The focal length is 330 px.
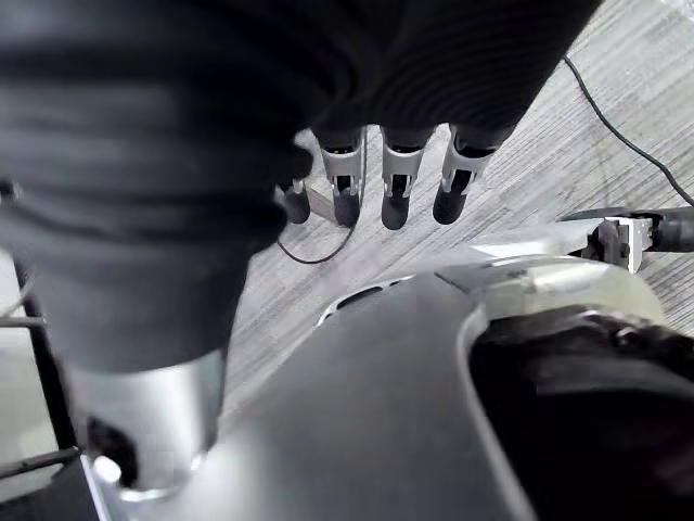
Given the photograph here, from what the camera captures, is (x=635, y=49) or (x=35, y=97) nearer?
(x=35, y=97)

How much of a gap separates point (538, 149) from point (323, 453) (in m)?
0.803

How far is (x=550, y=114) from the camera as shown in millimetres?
683

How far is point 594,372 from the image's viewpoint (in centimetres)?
8.3

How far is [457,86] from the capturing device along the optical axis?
83mm

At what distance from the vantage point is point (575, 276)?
0.139m

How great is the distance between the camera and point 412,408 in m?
0.076

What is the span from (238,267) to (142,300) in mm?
19

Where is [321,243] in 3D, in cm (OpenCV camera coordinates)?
(-4.8, -7.9, 89.3)

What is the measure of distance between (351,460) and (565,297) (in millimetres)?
111

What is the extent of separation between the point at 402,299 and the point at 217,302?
7.5 cm

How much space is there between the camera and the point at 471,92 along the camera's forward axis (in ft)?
0.281

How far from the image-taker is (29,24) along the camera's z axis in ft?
0.116

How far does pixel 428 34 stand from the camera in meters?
0.069

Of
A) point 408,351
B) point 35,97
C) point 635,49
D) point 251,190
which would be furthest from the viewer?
point 635,49

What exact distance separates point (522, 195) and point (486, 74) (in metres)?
0.718

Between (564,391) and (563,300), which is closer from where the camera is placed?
(564,391)

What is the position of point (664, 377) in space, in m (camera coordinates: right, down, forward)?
(0.078, 0.025, 0.078)

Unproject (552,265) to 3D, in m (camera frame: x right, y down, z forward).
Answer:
(0.094, -0.003, 0.145)

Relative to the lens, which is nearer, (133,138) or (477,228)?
(133,138)

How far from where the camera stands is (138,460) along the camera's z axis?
0.070 metres

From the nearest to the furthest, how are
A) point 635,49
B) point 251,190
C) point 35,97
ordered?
point 35,97
point 251,190
point 635,49
